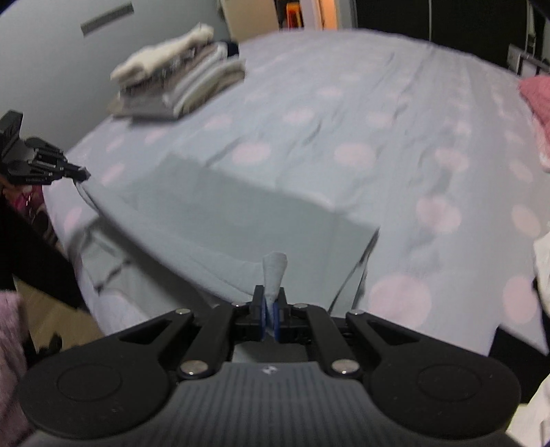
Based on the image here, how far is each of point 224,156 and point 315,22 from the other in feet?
10.421

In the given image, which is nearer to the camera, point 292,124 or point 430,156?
point 430,156

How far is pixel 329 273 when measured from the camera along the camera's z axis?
28.6cm

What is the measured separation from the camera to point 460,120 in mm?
407

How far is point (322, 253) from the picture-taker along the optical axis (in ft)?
0.994

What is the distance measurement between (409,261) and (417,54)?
94.8cm

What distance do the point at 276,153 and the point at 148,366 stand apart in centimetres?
42.6

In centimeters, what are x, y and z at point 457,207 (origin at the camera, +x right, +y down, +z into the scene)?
(27.2, -3.8, 29.5)

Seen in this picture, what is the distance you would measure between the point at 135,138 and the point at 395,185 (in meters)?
0.687

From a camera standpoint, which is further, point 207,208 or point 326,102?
point 326,102

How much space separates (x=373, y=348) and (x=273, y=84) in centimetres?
73.0

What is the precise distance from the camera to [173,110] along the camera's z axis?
589 mm

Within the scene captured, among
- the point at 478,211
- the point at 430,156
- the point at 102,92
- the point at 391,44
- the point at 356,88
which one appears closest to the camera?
the point at 478,211

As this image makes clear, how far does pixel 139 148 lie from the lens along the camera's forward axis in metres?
0.588

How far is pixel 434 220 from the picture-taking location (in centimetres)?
29.4

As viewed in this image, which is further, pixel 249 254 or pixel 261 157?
pixel 261 157

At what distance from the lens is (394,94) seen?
505mm

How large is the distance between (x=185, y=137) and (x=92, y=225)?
293mm

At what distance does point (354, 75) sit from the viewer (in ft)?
1.954

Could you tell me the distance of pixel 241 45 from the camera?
1.107 metres

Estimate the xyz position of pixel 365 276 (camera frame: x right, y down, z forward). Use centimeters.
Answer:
(10.9, 5.0, 27.6)

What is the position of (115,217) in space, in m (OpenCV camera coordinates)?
(-0.212, -0.022, 0.302)

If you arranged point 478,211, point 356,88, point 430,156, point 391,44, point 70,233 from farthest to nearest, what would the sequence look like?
1. point 391,44
2. point 356,88
3. point 70,233
4. point 430,156
5. point 478,211
